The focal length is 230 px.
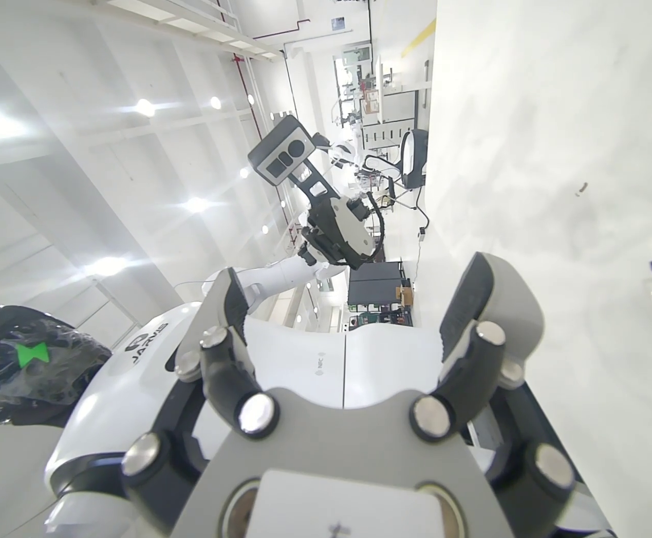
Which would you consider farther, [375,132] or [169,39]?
[169,39]

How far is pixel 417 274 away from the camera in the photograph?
4245mm

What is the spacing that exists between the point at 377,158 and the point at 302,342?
2.889m

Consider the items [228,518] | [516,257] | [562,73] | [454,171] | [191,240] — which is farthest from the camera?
[191,240]

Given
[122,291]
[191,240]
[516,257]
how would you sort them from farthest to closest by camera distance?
1. [191,240]
2. [122,291]
3. [516,257]

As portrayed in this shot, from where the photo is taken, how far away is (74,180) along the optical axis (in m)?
3.479

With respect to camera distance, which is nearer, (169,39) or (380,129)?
(380,129)

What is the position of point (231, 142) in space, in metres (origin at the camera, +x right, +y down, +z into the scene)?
(-2.271, -3.126, 5.593)

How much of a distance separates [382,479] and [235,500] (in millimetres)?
31

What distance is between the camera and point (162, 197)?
14.291 ft

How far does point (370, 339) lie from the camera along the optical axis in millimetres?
417

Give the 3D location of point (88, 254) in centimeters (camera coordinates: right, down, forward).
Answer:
(-349.2, -24.1, 373.1)

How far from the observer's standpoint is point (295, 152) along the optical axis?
0.787ft

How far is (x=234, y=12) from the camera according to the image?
16.593 feet

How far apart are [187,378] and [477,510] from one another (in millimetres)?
82

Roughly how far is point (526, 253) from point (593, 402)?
12.9cm

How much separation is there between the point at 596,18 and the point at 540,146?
8.5cm

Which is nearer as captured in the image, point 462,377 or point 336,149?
point 462,377

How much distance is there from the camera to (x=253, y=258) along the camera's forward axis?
6.187 metres

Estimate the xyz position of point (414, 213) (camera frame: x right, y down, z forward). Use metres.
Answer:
(1.538, -0.968, 3.762)

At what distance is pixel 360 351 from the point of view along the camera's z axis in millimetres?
402

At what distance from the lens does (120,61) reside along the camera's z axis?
12.356 ft

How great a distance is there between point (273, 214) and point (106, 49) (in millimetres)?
4068
